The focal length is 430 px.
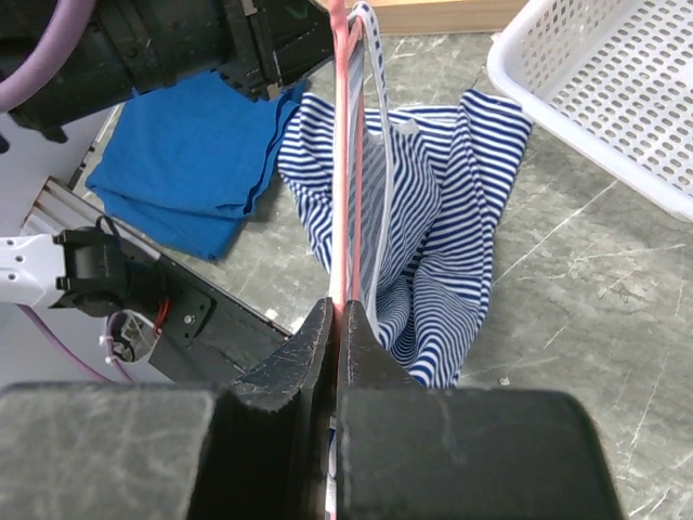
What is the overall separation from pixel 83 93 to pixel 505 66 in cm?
32.9

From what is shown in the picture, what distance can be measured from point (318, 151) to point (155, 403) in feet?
1.61

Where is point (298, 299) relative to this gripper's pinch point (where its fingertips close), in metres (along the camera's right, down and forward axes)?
(-0.062, 0.031, 0.356)

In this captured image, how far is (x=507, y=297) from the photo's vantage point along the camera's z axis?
16.99 inches

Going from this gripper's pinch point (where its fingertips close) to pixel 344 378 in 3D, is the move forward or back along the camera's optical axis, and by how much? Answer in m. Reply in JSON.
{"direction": "back", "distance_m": 0.069}

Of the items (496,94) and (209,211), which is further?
(209,211)

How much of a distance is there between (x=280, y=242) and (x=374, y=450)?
1.659 ft

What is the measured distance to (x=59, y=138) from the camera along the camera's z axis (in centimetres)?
23.4

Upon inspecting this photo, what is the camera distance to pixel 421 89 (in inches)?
19.91

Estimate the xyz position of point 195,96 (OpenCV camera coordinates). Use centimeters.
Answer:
(-21.7, -21.9, 57.7)

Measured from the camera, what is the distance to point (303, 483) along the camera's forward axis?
0.07 m

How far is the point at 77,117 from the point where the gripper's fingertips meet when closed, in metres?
0.18

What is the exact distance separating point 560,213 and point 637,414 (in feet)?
0.65

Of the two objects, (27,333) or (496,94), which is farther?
(27,333)

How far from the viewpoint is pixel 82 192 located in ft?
2.17

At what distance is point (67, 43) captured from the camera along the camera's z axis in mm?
178

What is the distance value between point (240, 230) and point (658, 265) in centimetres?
46.0

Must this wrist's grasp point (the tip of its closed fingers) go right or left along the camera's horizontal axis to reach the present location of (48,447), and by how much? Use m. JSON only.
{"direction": "left", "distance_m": 0.017}

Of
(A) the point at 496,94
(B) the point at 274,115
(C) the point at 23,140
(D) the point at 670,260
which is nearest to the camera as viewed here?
(D) the point at 670,260

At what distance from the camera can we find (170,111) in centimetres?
58.4

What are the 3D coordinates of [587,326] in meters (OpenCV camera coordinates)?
(0.222, 0.066, 0.404)

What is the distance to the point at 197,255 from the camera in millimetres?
547

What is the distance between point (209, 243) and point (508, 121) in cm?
37.9

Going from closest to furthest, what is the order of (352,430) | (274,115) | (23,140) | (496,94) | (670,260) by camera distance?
(352,430)
(670,260)
(496,94)
(274,115)
(23,140)

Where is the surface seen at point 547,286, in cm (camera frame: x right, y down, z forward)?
(19.1, 2.8, 42.2)

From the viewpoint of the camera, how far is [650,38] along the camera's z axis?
0.43 metres

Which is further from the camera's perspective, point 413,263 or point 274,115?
point 274,115
